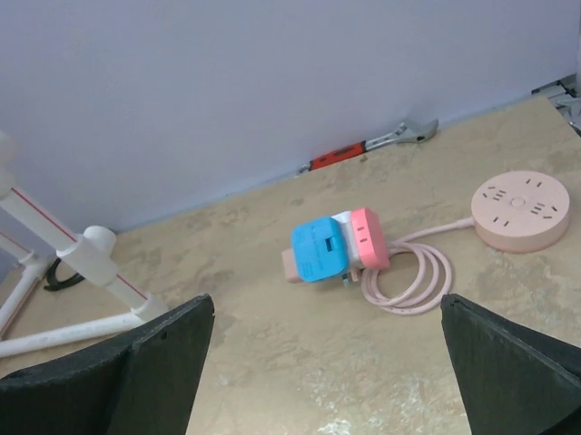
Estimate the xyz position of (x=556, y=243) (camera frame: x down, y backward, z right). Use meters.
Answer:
(0.028, -0.390, 0.283)

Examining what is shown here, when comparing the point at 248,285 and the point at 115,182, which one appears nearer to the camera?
the point at 248,285

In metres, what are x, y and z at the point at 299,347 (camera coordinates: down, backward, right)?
(0.150, -0.452, 0.011)

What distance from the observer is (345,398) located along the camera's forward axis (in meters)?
0.386

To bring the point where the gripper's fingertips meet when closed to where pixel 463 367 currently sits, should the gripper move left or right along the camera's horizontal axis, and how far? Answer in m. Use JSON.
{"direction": "right", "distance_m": 0.039}

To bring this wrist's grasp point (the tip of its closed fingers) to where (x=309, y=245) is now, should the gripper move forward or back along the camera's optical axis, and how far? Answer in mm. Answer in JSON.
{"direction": "forward", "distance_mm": 279}

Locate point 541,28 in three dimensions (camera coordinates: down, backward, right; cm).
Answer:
(-27.2, -52.8, 35.9)

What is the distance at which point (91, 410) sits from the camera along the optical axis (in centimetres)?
7.4

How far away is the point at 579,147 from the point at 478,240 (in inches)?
7.34

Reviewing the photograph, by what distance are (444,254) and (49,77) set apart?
0.639 m

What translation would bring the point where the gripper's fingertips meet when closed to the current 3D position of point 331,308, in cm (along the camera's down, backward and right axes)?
(8.1, -31.9, 3.6)

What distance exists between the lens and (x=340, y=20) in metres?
0.550

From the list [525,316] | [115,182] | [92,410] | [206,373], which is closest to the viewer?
[92,410]

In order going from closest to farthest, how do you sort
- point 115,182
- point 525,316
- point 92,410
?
1. point 92,410
2. point 525,316
3. point 115,182

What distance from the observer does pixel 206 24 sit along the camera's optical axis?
1.871 feet

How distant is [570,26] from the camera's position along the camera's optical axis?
522mm

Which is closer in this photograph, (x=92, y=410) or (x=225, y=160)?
(x=92, y=410)

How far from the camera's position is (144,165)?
751mm

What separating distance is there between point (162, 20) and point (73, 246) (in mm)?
334

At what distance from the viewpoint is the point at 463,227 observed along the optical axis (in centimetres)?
45.1

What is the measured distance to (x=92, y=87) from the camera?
652mm

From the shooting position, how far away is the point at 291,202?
64.0 cm

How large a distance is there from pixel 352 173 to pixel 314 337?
10.99 inches

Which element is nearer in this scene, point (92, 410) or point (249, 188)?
point (92, 410)

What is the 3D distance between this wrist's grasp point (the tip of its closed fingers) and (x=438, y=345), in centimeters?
28.5

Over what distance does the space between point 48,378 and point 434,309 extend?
0.397 meters

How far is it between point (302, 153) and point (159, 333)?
62.4cm
